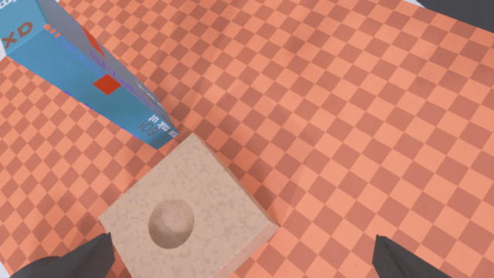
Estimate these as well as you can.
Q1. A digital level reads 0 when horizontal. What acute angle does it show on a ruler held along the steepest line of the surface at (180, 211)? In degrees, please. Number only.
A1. 0

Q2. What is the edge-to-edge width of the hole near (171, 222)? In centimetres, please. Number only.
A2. 3.2

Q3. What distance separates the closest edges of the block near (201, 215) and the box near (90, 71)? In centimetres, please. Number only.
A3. 3.6

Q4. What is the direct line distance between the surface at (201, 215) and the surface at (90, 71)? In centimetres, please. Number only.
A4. 10.8

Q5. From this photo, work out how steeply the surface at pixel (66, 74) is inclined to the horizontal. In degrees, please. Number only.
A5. 90

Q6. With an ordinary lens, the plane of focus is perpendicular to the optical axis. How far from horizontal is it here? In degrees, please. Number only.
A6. 24

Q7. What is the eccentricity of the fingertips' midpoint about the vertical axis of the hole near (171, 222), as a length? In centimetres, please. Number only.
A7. 6.4

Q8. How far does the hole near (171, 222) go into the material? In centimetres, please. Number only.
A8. 0.8

